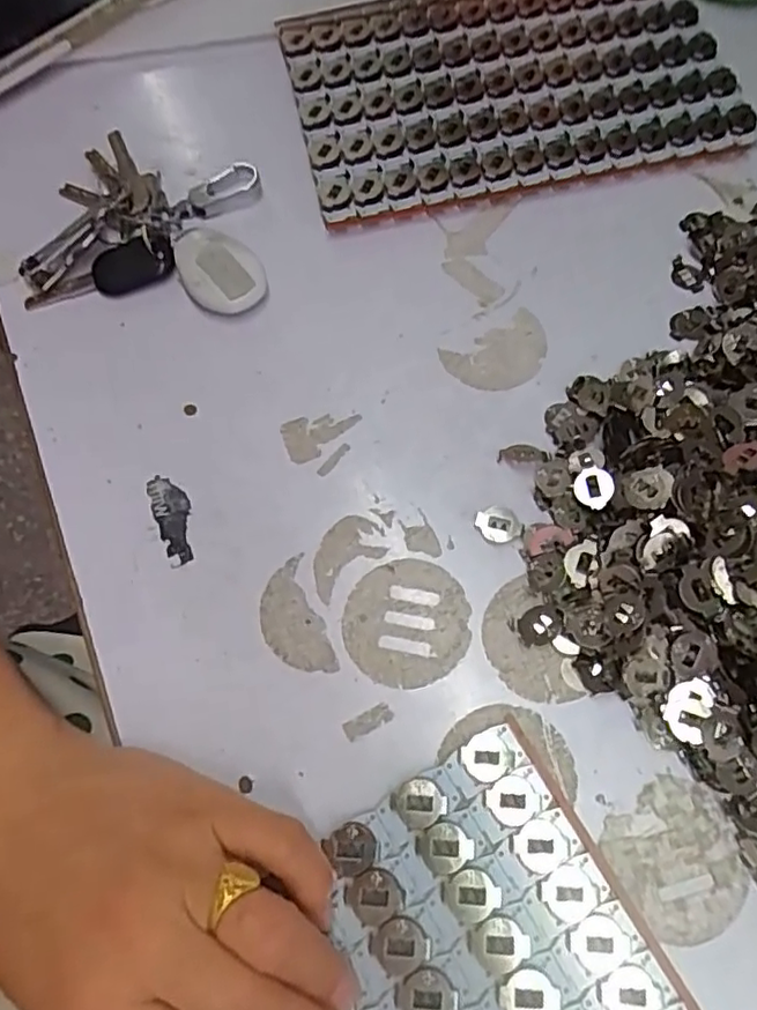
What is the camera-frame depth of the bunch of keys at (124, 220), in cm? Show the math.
Opposite edges: (25, 306), (257, 170)
Real size across the line of sight: about 14.4 cm
Size in pixels = sqrt((257 - 25)^2 + (306 - 170)^2) = 269 px
Focal length: about 680 px
Depth = focal length * real size / size in pixels = 680 * 14.4 / 269 = 36.4 cm
